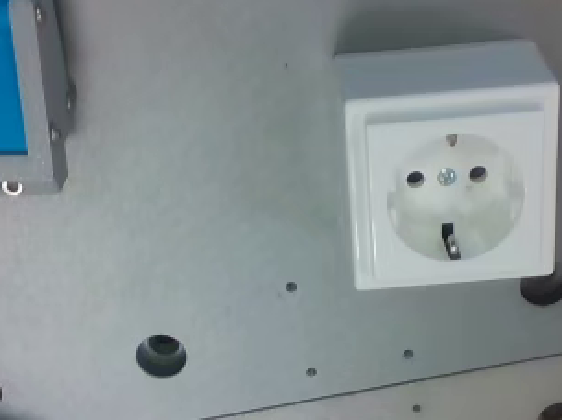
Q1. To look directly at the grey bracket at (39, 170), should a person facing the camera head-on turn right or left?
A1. right

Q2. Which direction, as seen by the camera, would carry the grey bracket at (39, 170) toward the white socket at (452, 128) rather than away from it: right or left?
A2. right

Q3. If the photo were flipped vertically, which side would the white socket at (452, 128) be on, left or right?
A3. right

